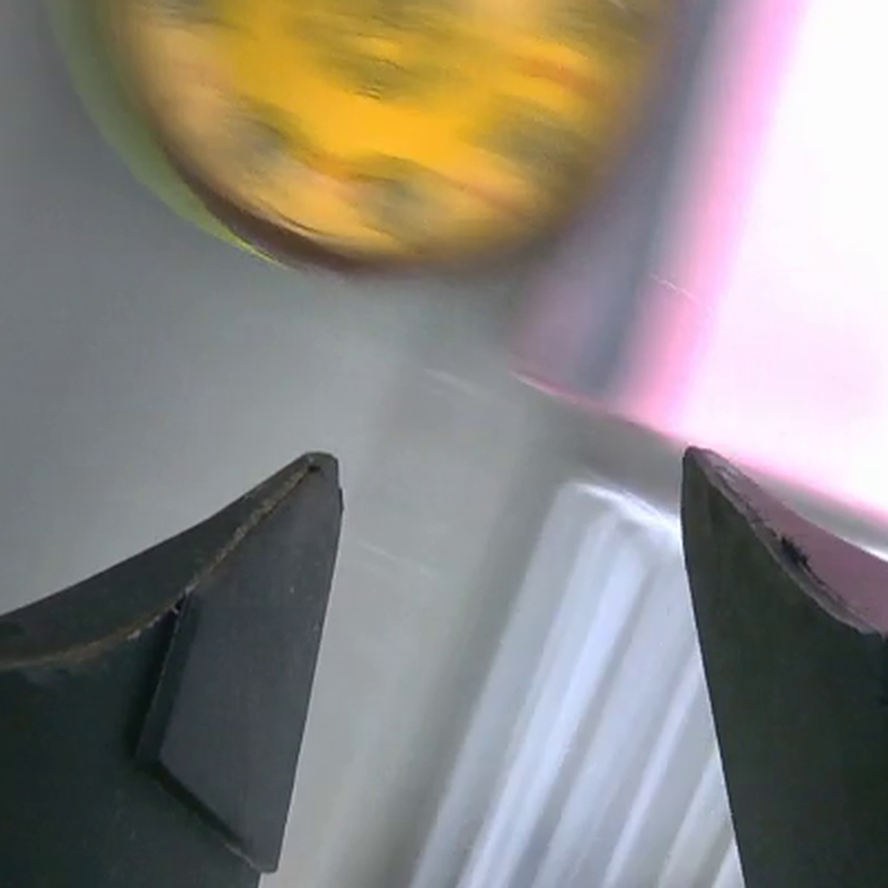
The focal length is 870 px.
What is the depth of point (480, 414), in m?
0.294
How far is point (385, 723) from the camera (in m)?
0.316
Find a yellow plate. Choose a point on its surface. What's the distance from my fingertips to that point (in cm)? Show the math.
Where the fingertips would meet: at (507, 472), depth ≈ 14.9 cm
Yellow plate: at (385, 29), depth ≈ 24.2 cm
Forward = object depth − fingertip depth = 24.2 − 14.9 = 9.3 cm
Right of the fingertips ≈ -3.4 cm
Down from the fingertips ≈ -11.2 cm
Total distance = √(forward² + right² + down²) = √(9.3² + (-3.4)² + (-11.2)²) = 14.9 cm
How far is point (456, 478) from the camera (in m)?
0.298
